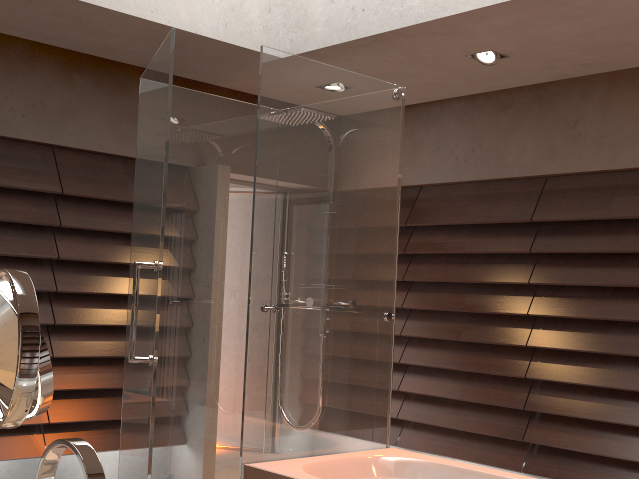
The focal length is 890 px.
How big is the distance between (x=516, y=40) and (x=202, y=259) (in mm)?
1907

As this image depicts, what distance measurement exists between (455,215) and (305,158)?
2.32 m

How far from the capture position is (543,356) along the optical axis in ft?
17.8

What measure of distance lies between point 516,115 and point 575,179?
0.57m

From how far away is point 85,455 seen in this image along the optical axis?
3.90 feet

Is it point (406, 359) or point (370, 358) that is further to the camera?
point (406, 359)

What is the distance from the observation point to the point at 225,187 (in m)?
4.62

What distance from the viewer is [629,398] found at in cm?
502

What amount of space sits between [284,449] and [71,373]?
1.95 m

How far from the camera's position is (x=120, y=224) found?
5351 mm

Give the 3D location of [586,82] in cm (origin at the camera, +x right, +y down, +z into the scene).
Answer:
(157, -92, 538)

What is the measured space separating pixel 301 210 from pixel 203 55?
1.58 metres

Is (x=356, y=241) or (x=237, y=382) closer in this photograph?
(x=356, y=241)

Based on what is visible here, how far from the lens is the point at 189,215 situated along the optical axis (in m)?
4.45

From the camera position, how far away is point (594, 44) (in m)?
4.51

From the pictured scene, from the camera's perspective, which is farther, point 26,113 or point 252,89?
point 252,89

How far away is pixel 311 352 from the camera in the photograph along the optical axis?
12.5ft

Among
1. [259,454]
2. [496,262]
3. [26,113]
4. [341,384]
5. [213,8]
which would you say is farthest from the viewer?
[496,262]

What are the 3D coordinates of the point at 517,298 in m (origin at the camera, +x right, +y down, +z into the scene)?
(1.22, 0.37, 5.55)

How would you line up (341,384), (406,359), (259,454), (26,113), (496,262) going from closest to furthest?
1. (259,454)
2. (341,384)
3. (26,113)
4. (496,262)
5. (406,359)

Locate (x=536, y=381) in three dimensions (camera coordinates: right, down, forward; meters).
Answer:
(1.31, 0.86, 5.45)

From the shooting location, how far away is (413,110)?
20.7 feet

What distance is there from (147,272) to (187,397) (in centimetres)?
102
